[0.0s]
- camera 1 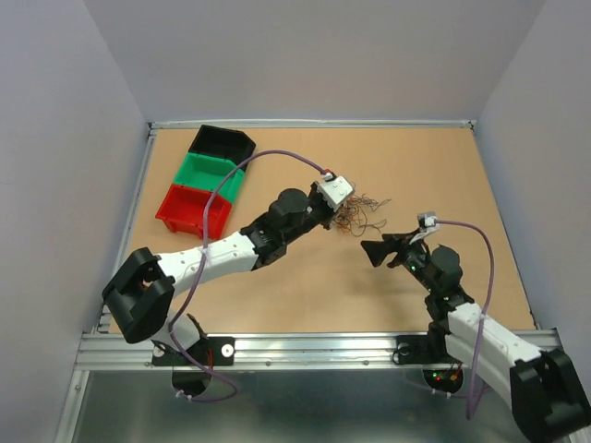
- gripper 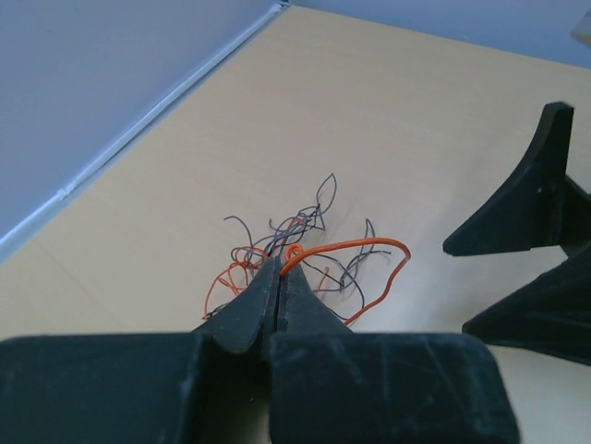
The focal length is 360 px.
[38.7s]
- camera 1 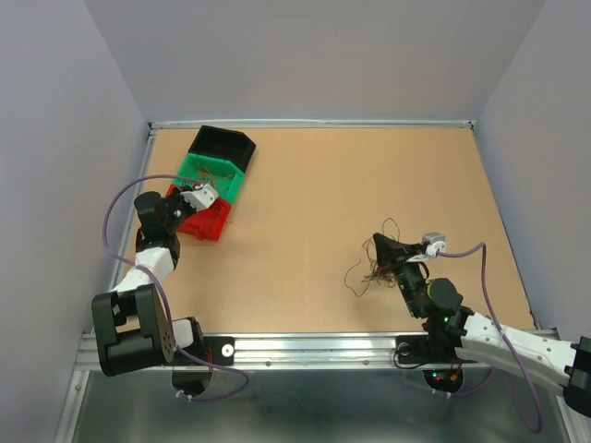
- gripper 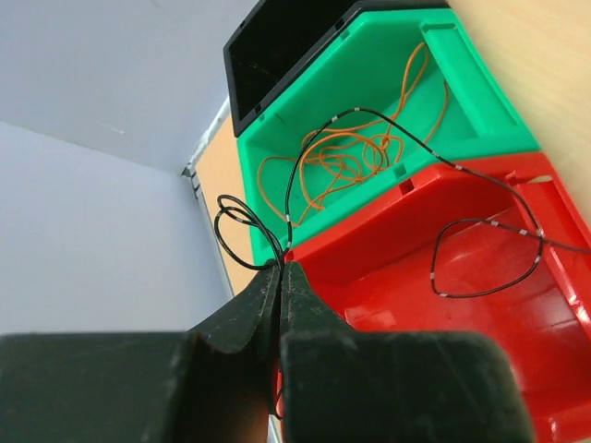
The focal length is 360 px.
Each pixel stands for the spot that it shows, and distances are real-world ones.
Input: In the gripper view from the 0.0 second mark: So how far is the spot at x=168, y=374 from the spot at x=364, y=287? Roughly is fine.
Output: 35 centimetres
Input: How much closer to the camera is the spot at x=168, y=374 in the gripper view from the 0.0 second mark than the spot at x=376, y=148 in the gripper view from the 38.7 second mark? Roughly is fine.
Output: 25 centimetres
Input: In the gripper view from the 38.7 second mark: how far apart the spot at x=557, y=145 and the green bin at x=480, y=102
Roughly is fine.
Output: 5 centimetres
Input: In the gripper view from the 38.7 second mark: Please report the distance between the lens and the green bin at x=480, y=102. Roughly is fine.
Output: 20 centimetres
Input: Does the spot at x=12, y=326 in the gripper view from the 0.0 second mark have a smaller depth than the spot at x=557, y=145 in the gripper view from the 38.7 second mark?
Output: nope
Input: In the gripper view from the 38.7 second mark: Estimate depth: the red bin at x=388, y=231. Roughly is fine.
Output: 21 centimetres
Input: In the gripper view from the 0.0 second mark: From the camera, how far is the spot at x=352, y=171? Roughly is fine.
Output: 45 centimetres
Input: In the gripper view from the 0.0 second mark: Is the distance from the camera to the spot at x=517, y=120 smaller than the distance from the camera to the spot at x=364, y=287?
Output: nope
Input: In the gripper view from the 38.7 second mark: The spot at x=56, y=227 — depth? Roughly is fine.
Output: 38 centimetres
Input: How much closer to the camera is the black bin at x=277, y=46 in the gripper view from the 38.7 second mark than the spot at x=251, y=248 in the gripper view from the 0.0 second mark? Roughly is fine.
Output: 6 centimetres
